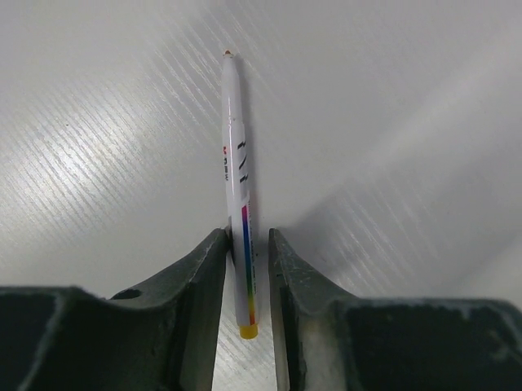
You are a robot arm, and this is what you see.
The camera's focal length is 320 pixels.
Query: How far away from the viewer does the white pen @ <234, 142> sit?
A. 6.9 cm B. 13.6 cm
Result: B.
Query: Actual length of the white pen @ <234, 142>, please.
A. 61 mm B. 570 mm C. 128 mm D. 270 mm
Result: C.
